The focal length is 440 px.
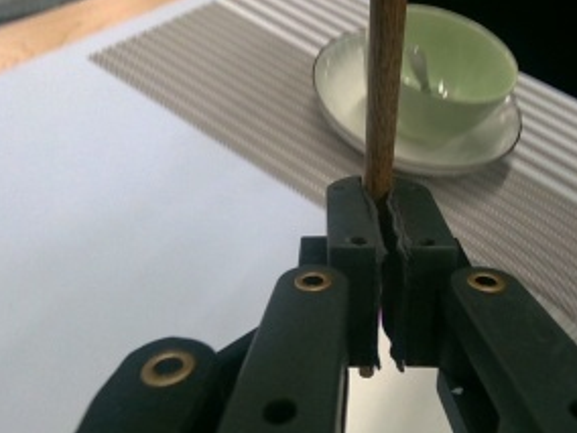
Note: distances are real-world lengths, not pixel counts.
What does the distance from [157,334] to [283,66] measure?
10.53 inches

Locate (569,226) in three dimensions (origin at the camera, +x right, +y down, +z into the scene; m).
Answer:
(0.224, 0.008, 0.324)

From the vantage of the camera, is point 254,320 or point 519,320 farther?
point 254,320

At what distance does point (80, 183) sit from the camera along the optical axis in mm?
304

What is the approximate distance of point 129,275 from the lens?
0.267 m

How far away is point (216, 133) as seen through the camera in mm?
347

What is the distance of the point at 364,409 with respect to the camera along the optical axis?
21.7 centimetres

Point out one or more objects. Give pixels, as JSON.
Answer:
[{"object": "spoon", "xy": [421, 68]}, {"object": "chopstick", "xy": [382, 90]}]

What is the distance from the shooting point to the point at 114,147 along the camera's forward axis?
327 mm

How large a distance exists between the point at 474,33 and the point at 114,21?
0.337 m

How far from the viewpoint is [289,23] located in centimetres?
45.6

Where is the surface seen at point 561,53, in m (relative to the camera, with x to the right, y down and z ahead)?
(0.704, -0.421, 1.054)

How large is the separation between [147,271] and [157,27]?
10.26 inches

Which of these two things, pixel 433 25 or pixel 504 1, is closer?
pixel 433 25

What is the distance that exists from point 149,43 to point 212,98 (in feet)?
0.294

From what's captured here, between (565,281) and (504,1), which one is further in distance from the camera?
(504,1)

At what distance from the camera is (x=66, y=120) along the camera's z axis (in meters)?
0.338

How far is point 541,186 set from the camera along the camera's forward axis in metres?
0.350
